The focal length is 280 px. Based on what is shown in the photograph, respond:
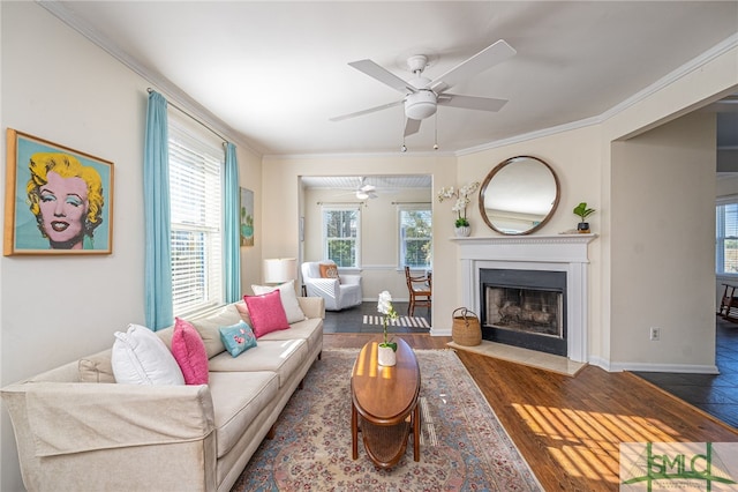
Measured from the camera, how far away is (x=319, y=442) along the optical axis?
1937 mm

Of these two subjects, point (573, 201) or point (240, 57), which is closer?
point (240, 57)

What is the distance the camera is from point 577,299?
3273 millimetres

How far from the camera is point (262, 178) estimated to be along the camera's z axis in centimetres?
437

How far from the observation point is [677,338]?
3.01 m

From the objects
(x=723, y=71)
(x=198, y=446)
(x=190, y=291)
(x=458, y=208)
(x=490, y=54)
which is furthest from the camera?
(x=458, y=208)

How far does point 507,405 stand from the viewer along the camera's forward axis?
239cm

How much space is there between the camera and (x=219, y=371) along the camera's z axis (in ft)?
6.76

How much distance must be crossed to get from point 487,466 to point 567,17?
9.12ft

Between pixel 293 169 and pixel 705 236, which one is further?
pixel 293 169

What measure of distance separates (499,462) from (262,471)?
4.75ft

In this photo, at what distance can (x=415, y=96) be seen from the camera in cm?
203

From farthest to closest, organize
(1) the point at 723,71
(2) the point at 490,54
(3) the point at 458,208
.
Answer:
(3) the point at 458,208 → (1) the point at 723,71 → (2) the point at 490,54

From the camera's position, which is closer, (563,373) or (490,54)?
(490,54)

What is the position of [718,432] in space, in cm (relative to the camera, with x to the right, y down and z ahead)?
(250, 133, 203)

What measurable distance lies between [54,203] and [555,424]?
141 inches

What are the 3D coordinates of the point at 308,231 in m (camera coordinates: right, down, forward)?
(-1.49, -0.36, 6.99)

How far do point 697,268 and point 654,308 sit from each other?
0.59 meters

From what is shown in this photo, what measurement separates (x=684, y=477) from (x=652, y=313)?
1915mm

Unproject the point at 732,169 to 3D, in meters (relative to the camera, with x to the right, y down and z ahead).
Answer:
(5.49, -1.16, 4.28)

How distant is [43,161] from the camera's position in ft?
5.03

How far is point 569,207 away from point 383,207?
13.4ft

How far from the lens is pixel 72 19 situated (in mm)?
1676
